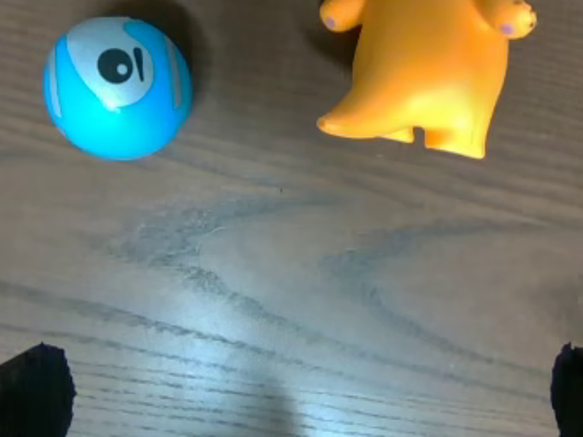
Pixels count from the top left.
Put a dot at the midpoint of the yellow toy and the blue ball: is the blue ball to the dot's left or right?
Left
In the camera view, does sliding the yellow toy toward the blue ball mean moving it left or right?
Left
